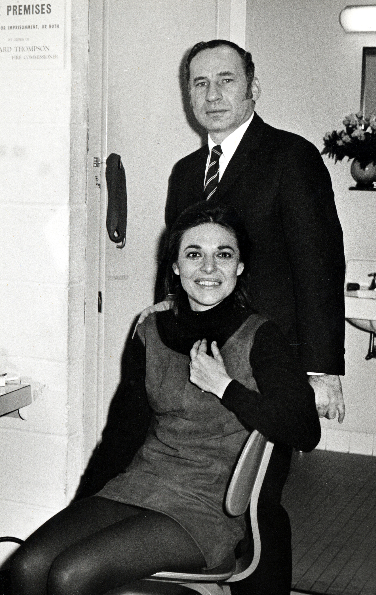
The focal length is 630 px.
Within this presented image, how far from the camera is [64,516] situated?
121cm

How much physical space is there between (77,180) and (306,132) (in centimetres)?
66

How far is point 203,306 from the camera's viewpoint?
1.37m

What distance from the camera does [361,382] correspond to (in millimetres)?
2156

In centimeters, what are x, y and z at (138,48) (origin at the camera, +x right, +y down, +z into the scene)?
(-15, -74, 187)

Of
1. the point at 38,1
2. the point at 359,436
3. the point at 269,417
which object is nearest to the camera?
the point at 269,417

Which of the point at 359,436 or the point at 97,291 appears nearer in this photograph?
the point at 97,291

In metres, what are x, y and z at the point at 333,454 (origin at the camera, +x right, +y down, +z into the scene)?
(0.52, 0.56, 2.24)

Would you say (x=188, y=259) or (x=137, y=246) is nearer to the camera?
(x=188, y=259)

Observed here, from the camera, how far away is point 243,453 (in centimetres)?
110

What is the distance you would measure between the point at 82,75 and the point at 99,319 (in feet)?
2.28

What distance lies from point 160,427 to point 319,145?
981 millimetres

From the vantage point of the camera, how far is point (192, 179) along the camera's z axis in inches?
65.1

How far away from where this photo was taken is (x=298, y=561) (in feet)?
6.66

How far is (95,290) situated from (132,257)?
18cm

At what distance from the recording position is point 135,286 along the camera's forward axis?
2.02m

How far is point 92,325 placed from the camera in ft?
6.15

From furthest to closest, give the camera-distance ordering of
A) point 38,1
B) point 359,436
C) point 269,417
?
point 359,436 → point 38,1 → point 269,417

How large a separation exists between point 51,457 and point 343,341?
0.91 m

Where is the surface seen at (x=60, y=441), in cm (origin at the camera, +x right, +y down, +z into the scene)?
(-37, 41, 182)

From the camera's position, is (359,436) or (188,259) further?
(359,436)

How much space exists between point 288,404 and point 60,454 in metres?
0.89

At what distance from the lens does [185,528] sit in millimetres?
1152
